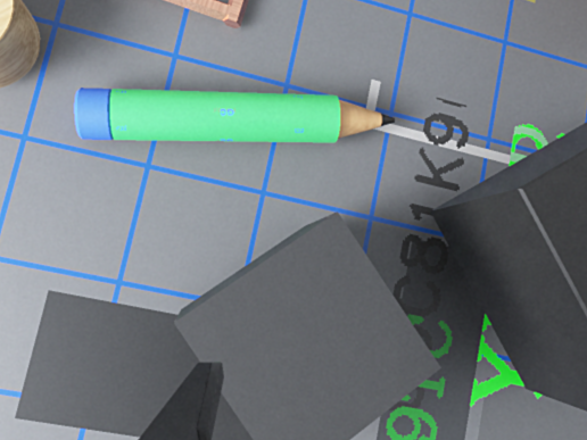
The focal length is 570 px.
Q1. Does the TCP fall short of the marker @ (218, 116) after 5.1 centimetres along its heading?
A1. Yes

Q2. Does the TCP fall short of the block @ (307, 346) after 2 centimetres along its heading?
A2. Yes

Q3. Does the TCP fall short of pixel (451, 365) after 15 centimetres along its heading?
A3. No

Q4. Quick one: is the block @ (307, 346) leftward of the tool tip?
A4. Yes

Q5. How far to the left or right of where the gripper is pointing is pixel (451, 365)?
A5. For pixel (451, 365): 0.030 metres to the right.

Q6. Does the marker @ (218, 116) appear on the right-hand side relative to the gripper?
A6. No

